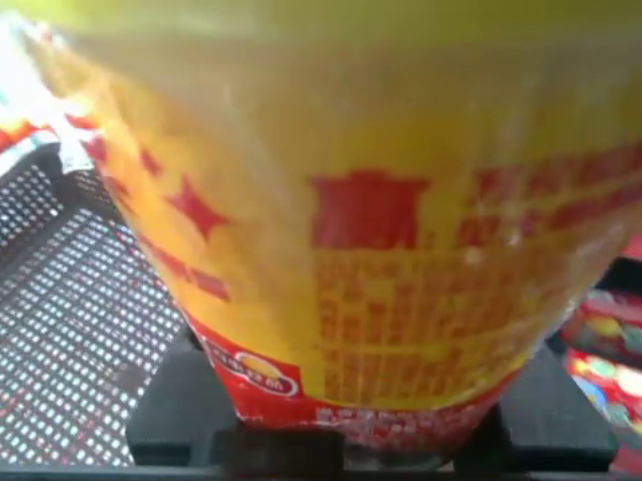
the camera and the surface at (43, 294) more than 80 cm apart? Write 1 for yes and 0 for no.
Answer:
0
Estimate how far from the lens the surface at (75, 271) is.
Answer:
48.0 cm
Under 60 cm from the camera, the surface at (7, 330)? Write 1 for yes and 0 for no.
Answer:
1
